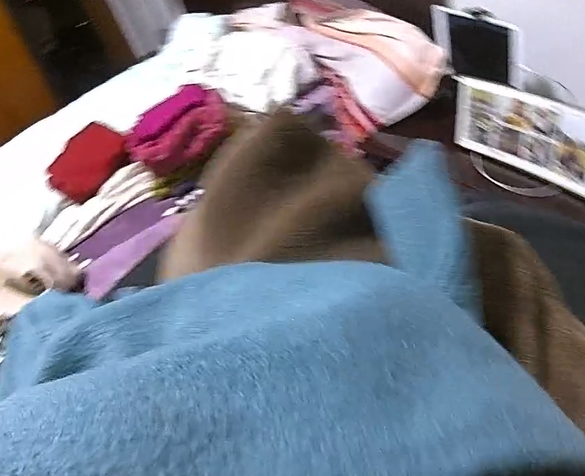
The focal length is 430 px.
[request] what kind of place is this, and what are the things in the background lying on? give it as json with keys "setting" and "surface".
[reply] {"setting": "indoor room, likely a bedroom", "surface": "white surface that looks like a bed"}
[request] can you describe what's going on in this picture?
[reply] a blue piece of fabric fills the front of the view, with a brown one right behind it. further back, lots of clothes or cloths in red, pink, purple, white and peach are spread over a white surface that looks like a bed. there's also a white-framed dark screen and a panel of pictures at the upper right, and the shot is a bit blurry.
[request] I want the depth gap: how far behind the spot at (417, 459) is the spot at (186, 43), in cm?
[reply] Roughly 140.5 cm
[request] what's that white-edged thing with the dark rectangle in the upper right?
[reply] it looks like a tablet or a small screen with a white frame, standing upright.
[request] Checking: how far is the spot at (275, 404) from my camera right now, in cm?
[reply] Roughly 8.2 cm
[request] what is distance of the brown garment at pixel (285, 193) to the camera
(Unit: cm)
[reply] Roughly 21.6 cm
